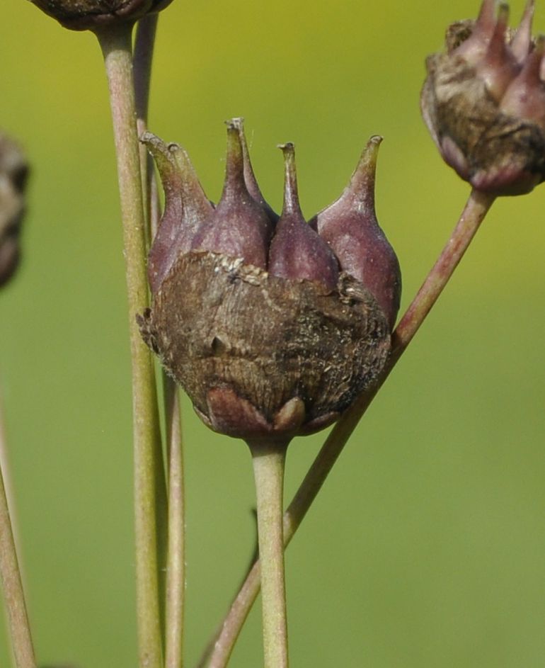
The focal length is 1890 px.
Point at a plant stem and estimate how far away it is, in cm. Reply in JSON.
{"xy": [354, 414], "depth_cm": 7.2}
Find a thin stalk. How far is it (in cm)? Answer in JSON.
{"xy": [168, 385], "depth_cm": 7.9}
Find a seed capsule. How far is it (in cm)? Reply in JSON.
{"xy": [262, 314], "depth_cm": 6.8}
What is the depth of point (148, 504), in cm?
7.8
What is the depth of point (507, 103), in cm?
7.0
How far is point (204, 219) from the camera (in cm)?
7.0
